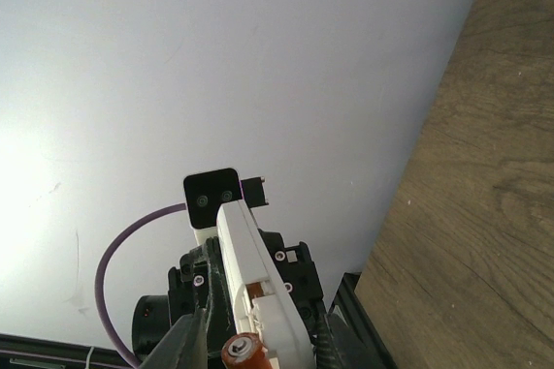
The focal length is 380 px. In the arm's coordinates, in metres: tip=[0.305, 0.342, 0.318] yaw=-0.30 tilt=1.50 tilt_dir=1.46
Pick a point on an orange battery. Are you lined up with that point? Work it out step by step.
Orange battery: at (245, 361)
Going straight down, the gripper lands at: (277, 335)
Gap right in the image ≈ -0.007 m
Gap up in the image ≈ -0.004 m
Image right, in the arm's axes = (cos(yaw), sin(yaw)) = (cos(-0.30), sin(-0.30)) = (0.955, -0.296)
Image up, in the arm's axes = (-sin(yaw), cos(yaw)) = (0.296, 0.955)
Move = gap right × image right + gap up × image up = -0.007 × (0.955, -0.296) + (-0.004) × (0.296, 0.955) = (-0.008, -0.002) m
New position = tip + move = (0.305, 0.342) + (-0.008, -0.002) = (0.297, 0.340) m
Length of the move = √((-0.008)² + (-0.002)²) = 0.008 m
Lined up (within 0.02 m)? 0.008 < 0.02, so yes
